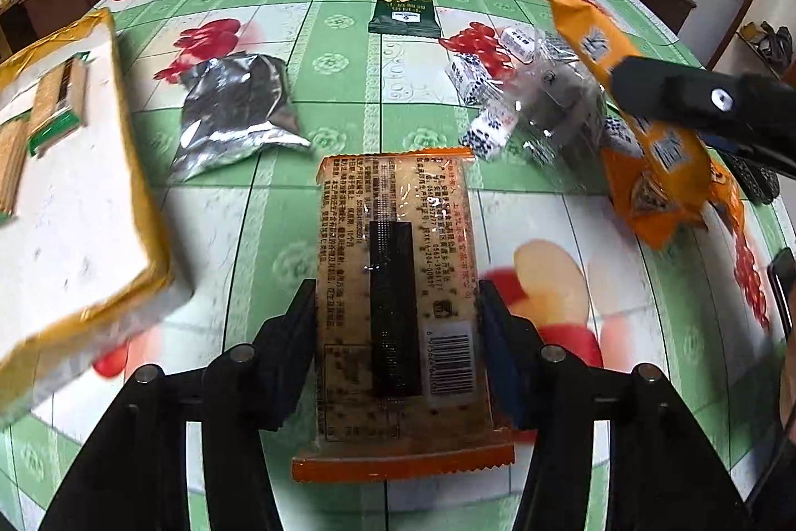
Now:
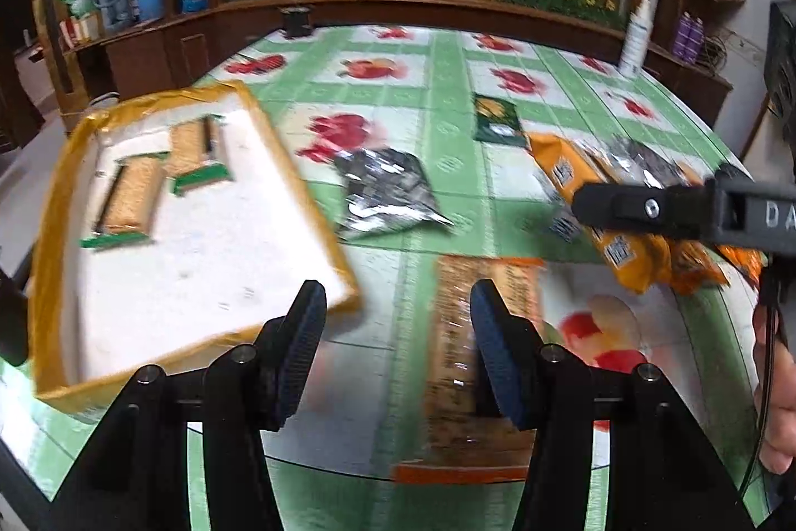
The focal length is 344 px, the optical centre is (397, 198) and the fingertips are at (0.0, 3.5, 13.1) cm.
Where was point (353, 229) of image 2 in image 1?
[184, 167]
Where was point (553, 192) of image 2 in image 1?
[468, 92]
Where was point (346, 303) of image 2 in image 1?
[149, 279]
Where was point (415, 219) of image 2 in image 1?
[254, 144]
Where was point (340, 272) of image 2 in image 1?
[142, 236]
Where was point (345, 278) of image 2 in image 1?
[146, 245]
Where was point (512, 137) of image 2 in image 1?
[420, 26]
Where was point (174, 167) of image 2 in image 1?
[32, 127]
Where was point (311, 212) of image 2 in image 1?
[129, 156]
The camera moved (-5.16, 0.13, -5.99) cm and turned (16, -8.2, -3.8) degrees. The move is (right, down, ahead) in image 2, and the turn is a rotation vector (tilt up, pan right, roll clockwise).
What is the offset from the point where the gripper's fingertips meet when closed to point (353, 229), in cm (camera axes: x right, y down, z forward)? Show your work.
In image 1: (184, 167)
Lens distortion: too large to triangulate
Depth ≈ 21.3 cm
Right of the camera = (x - centre x) * depth / focal length = (353 - 397) * 21.3 / 344 = -2.7 cm
Down from the camera = (y - centre y) * depth / focal length = (229 - 198) * 21.3 / 344 = 1.9 cm
Offset = (right, down, depth) - fingertips = (-2.7, 1.9, 21.3) - (0.0, 3.5, 13.1) = (-2.7, -1.6, 8.2) cm
Between the fingers? no
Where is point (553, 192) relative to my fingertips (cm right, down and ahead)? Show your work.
In image 1: (468, 92)
Lens distortion: too large to triangulate
Depth ≈ 25.3 cm
Right of the camera ≈ 12.4 cm
Down from the camera ≈ -0.5 cm
Offset = (right, down, depth) - fingertips = (12.4, -0.5, 25.3) - (0.0, 3.5, 13.1) = (12.4, -4.0, 12.2) cm
Between the fingers? no
